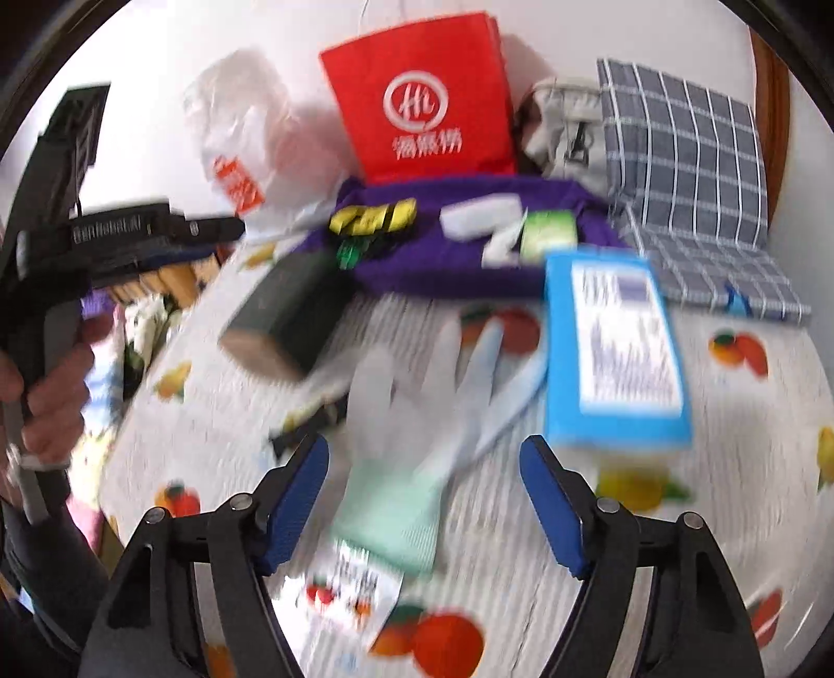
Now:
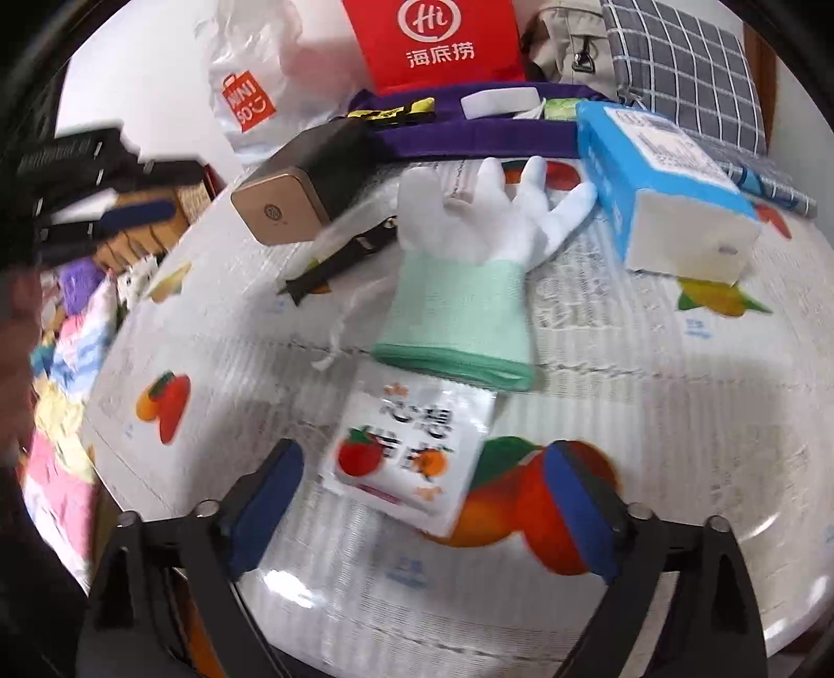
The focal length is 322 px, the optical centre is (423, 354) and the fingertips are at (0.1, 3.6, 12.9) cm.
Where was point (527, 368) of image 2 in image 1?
[427, 568]
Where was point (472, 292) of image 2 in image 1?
[399, 504]
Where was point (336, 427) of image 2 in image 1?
[306, 572]
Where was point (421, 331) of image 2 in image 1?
[361, 525]
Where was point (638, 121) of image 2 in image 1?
[604, 292]
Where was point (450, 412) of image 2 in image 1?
[376, 581]
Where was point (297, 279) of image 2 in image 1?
[277, 438]
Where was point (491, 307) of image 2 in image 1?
[411, 519]
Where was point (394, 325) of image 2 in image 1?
[343, 517]
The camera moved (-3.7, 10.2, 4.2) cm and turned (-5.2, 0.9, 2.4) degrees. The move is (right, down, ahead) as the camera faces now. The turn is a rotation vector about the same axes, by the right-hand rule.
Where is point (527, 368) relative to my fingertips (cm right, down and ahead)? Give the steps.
In image 1: (427, 568)
Lens distortion: too large to triangulate
Estimated depth ~ 12.4 cm
Right of the camera ~ 4.2 cm
Down from the camera ~ 0.5 cm
From the fingertips = (right, down, depth) - fingertips = (4.2, 0.5, 12.4) - (0.1, 3.6, 12.9) = (4.1, -3.1, -0.5) cm
Would closing now pinch that exact spot? no
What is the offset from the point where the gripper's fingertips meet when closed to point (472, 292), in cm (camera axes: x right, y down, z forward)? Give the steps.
In image 1: (399, 504)
Lens distortion: too large to triangulate
Estimated depth ~ 14.4 cm
Right of the camera = (x - centre x) * depth / focal length = (472 - 423) * 14.4 / 322 = 2.2 cm
Down from the camera = (y - centre y) * depth / focal length = (292 - 354) * 14.4 / 322 = -2.8 cm
From the fingertips = (right, down, depth) - fingertips = (2.2, -2.8, 14.4) - (0.1, 3.6, 12.9) = (2.1, -6.4, 1.5) cm
Would closing now pinch that exact spot? no
